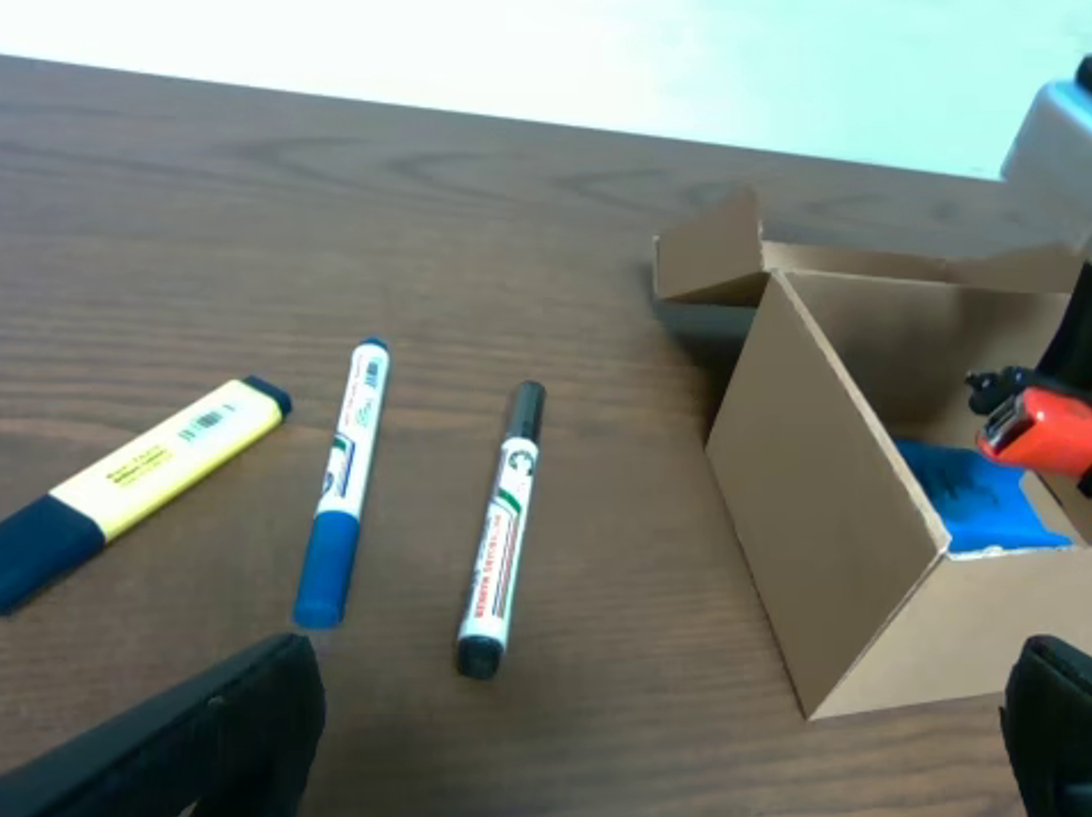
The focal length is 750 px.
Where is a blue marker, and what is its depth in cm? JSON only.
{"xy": [349, 461], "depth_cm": 27.8}
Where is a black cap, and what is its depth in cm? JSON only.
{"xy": [527, 403], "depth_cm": 32.6}
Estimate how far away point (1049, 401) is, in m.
0.22
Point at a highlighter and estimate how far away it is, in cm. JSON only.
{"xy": [60, 529], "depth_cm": 23.1}
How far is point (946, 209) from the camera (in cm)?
66.3
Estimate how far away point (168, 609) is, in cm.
23.6
